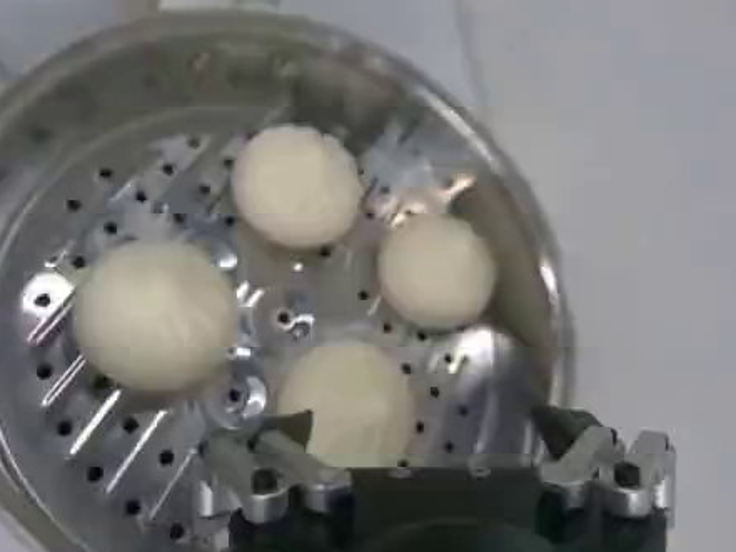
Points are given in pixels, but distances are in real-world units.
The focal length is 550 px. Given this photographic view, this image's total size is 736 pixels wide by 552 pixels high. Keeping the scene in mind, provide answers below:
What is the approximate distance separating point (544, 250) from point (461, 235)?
4.9 centimetres

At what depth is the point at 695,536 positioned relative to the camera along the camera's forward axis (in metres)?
0.372

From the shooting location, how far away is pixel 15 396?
250mm

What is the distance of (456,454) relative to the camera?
1.040ft

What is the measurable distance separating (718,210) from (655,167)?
6.8 centimetres

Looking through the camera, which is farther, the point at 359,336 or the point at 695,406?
the point at 695,406

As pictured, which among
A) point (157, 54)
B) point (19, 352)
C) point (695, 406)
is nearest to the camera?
point (19, 352)

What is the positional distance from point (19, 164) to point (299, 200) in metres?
0.132

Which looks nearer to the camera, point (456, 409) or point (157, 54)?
point (157, 54)

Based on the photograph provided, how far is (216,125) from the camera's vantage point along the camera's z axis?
34.8 centimetres

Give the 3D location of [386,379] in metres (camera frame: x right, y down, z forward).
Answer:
(0.009, 0.051, 0.268)

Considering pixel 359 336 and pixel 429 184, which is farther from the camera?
pixel 429 184

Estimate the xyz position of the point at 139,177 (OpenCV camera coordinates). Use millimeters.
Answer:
(-129, -56, 317)

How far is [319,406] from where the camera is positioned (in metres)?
0.259

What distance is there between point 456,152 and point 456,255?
0.069 metres

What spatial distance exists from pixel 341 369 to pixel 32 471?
0.141 meters

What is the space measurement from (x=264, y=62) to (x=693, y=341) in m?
0.369

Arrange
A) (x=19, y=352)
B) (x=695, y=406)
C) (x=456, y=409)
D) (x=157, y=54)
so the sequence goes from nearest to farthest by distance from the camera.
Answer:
(x=19, y=352), (x=157, y=54), (x=456, y=409), (x=695, y=406)

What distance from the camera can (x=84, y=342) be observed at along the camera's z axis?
0.812 feet

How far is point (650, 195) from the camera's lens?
44.6cm

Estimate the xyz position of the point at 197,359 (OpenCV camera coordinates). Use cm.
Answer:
(-7.5, 3.7, 24.6)

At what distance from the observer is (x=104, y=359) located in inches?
9.66

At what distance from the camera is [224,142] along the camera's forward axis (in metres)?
0.347
